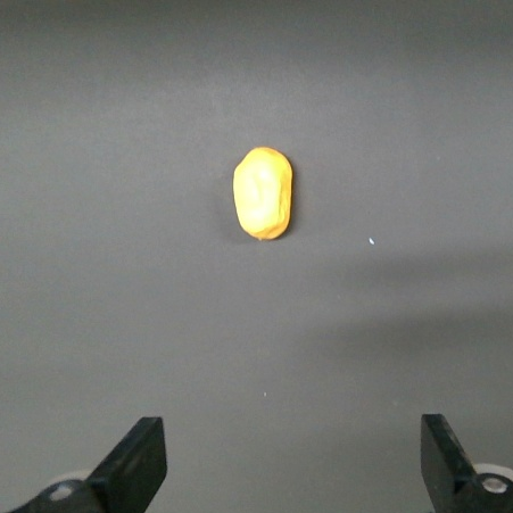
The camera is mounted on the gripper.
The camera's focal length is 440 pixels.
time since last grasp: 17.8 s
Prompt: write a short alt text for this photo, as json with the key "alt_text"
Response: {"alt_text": "a yellow lump on a grey surface, with two black gripper fingers at the bottom edge"}

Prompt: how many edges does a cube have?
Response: a cube has 12 edges.

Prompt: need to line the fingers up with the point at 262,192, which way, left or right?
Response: left

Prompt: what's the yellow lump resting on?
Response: a plain grey surface

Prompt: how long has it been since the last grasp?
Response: it's been 17.8 s since the last grasp.

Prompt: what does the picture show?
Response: a smooth yellow lump sits on a plain grey surface, with the tips of two black gripper fingers showing in the bottom corners.

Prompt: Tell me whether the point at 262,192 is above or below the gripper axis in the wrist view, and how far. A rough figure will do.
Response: 12 centimetres up

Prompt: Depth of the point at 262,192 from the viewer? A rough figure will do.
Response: roughly 44 centimetres

